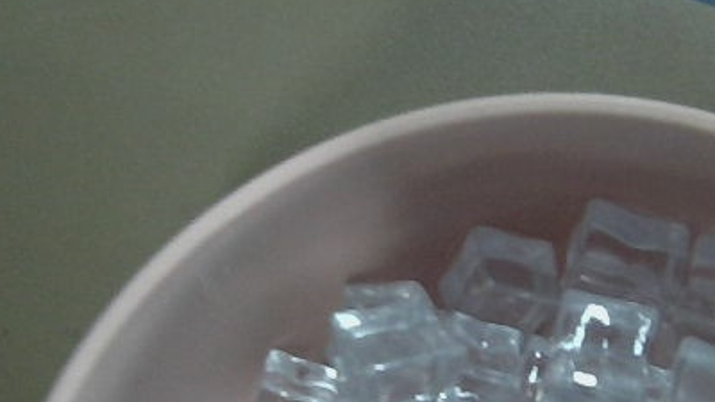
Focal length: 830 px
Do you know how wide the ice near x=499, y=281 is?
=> 2.7 cm
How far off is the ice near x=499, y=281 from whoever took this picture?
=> 19.5 cm
